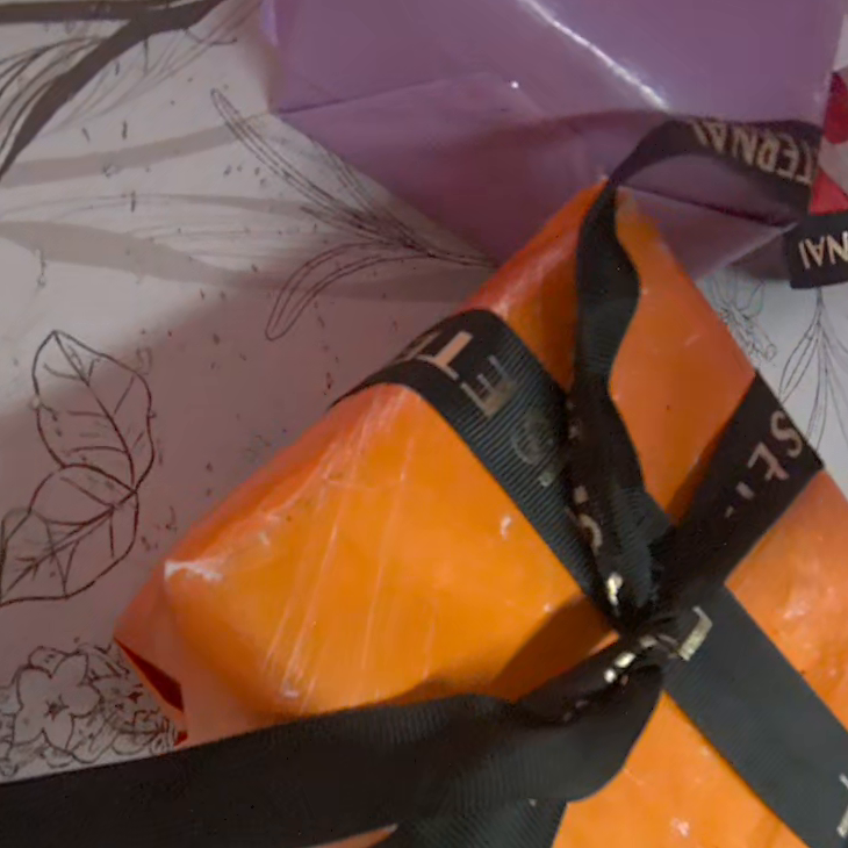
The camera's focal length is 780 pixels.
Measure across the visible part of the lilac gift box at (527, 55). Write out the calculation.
Real size: about 14.7 cm
Edge pixels: (278, 55), (833, 55)
Size in the image = 833 - 278 = 555 px
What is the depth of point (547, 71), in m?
0.186
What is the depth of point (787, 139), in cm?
19.3
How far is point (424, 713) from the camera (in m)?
0.122
